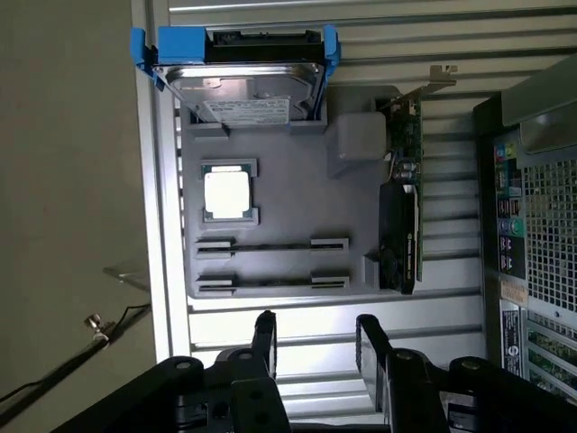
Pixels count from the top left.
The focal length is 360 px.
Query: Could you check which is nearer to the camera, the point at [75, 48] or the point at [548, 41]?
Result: point at [548, 41]
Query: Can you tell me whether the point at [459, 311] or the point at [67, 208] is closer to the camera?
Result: point at [459, 311]
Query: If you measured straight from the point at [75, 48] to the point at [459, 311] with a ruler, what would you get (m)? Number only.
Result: 1.456
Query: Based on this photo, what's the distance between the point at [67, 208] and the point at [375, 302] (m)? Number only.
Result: 1.249
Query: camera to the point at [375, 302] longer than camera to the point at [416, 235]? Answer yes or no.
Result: yes
